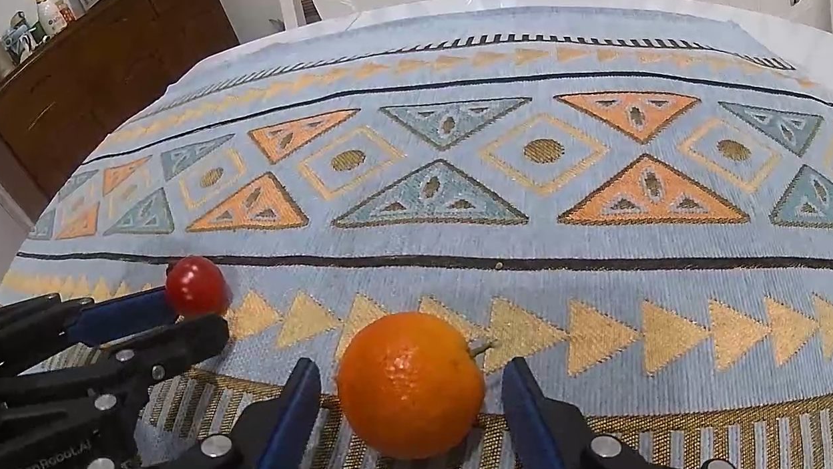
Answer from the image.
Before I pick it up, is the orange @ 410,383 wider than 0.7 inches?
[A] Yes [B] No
A
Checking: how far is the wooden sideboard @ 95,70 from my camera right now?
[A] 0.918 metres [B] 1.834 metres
A
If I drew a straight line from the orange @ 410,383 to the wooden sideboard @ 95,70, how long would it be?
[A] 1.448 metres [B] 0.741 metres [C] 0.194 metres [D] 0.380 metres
A
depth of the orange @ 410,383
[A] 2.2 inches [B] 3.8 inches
B
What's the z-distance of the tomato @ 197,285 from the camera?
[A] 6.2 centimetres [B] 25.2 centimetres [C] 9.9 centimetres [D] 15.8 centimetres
D
